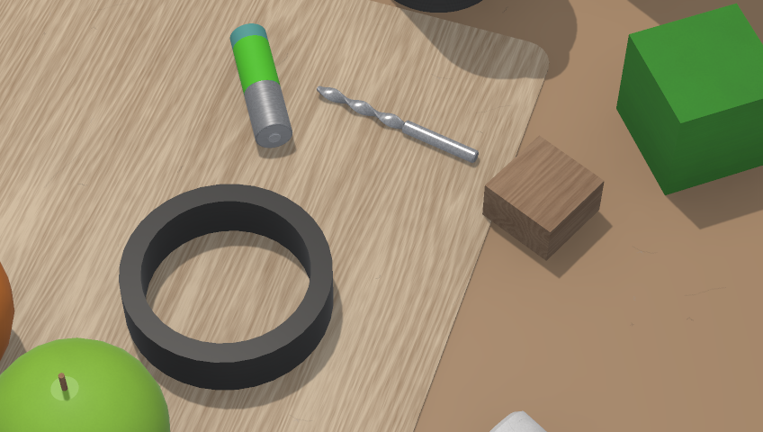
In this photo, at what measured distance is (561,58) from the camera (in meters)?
0.959

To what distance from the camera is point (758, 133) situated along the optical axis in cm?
89.7

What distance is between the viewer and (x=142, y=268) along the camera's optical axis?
2.822 ft

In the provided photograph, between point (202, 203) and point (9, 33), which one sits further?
point (9, 33)

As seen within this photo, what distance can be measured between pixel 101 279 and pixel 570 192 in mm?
219

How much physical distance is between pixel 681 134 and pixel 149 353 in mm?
260

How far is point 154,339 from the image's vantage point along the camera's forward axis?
834 mm

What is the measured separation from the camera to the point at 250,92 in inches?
36.39

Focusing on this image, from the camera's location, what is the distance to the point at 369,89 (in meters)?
0.946

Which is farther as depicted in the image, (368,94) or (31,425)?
(368,94)

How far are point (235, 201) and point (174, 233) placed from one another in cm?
3.2

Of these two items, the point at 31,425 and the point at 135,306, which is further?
the point at 135,306

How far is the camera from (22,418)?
762mm

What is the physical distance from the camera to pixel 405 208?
90.5cm

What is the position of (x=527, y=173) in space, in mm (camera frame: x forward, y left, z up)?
(888, -68, 20)

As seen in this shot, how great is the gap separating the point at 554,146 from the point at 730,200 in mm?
89

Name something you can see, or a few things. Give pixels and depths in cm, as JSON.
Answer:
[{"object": "block", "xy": [543, 197], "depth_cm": 88.0}]

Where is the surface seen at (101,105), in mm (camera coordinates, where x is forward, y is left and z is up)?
(939, 137, 54)
